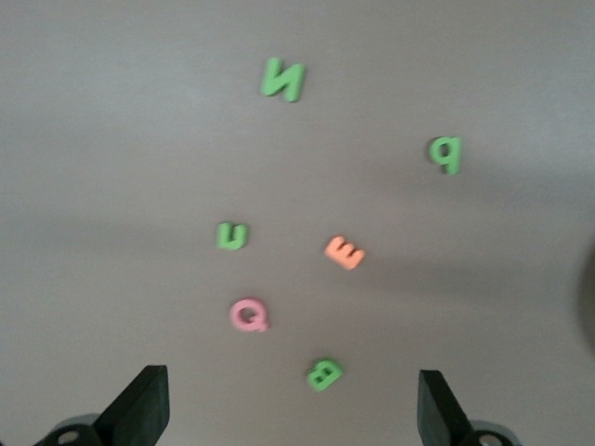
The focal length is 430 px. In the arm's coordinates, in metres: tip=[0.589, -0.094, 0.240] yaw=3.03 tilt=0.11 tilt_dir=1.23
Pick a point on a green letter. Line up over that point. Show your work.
Green letter: pixel (277, 80)
Where the gripper would land: (315, 245)
Offset right in the picture ≈ -0.030 m
Offset up in the picture ≈ 0.149 m
Picture right, in the arm's axes = (cos(yaw), sin(yaw)) = (cos(3.03), sin(3.03)) = (-0.994, 0.111)
Picture up, in the arm's axes = (-sin(yaw), cos(yaw)) = (-0.111, -0.994)
Move = offset right * picture right + offset up * picture up = -0.030 * (-0.994, 0.111) + 0.149 * (-0.111, -0.994) = (0.013, -0.151) m
New position = tip + move = (0.589, -0.094) + (0.013, -0.151) = (0.602, -0.245) m
Length of the move = sqrt(0.013^2 + (-0.151)^2) = 0.152 m
Lined up before the move (within 0.02 m)? 0.152 >= 0.02, so no
